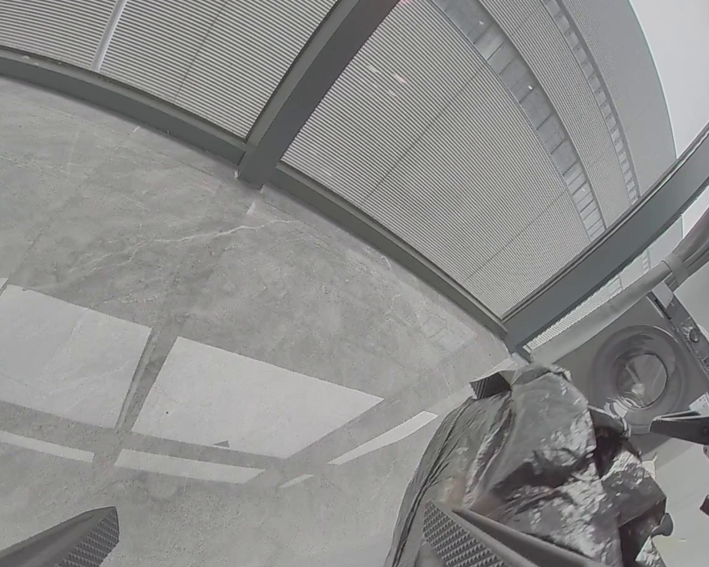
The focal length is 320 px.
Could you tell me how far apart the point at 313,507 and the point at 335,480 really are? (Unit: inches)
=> Around 2.0 in, point to point.
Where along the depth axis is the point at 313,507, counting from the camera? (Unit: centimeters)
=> I'd estimate 27.7 cm.
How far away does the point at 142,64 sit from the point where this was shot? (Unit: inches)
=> Its depth is about 23.8 in.
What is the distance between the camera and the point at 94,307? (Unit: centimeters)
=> About 25.3 cm.
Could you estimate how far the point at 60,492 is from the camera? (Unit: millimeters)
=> Depth: 128 mm.
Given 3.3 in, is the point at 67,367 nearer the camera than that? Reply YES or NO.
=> NO
